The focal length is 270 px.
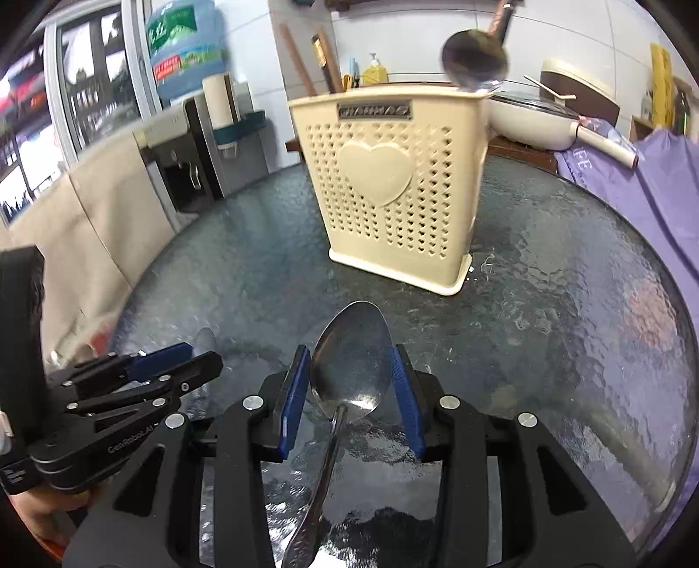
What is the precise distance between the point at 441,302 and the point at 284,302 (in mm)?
137

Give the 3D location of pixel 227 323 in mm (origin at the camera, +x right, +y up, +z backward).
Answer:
(-112, -38, -228)

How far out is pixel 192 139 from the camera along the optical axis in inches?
24.51

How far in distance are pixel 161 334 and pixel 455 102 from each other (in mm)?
316

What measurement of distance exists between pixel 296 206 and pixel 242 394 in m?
0.29

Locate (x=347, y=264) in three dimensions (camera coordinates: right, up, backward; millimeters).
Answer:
(-2, 17, -260)

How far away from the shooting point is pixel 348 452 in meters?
0.14

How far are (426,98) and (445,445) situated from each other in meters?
0.16

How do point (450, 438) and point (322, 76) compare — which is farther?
point (322, 76)

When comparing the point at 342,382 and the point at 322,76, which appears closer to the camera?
the point at 342,382

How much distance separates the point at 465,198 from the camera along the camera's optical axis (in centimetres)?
15.5

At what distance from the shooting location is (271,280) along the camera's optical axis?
10.41 inches

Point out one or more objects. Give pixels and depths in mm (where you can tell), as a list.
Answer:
- round glass table (568, 284)
- white pot (533, 118): 435 mm
- shiny metal spoon (350, 363): 125 mm
- metal ladle (474, 59)
- cream perforated utensil holder (393, 184): 173 mm

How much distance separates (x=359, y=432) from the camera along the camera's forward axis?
14.6cm

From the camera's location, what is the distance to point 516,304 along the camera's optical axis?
0.643 feet

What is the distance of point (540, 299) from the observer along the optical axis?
7.64 inches

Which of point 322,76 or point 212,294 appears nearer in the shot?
point 212,294

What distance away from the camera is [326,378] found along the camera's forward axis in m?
0.12
